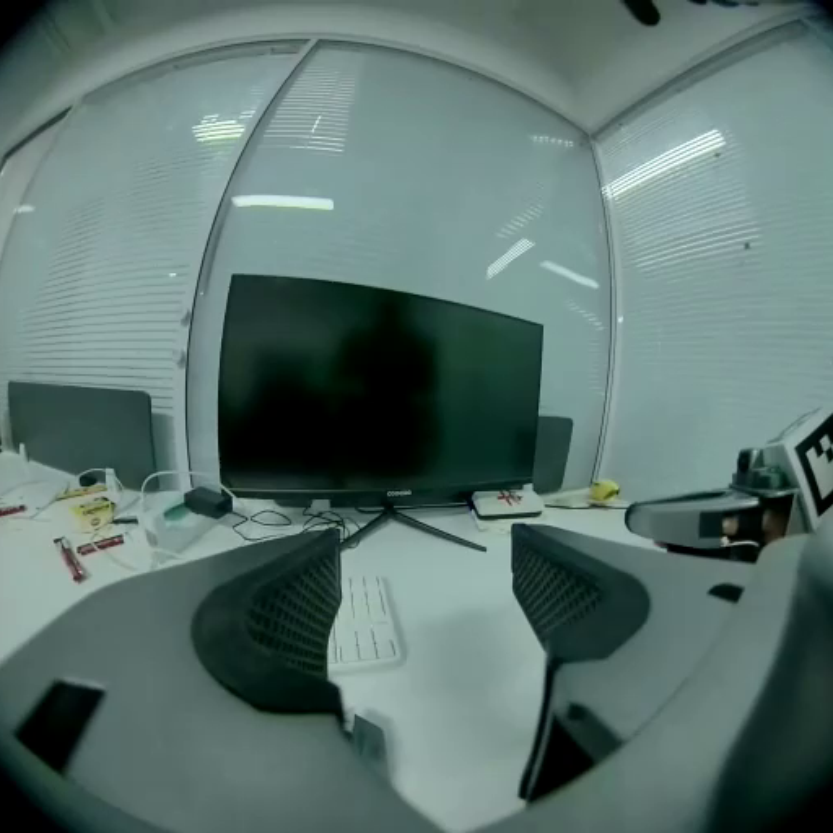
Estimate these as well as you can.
Find the distance between the black monitor seen at (358, 394) and the camera. Roughly is fine. Write numbers in words.

Three hundred eighty-seven millimetres

Width of the black monitor seen at (358, 394) please. Roughly is fine. Write numbers in words.

Three hundred sixty-nine millimetres

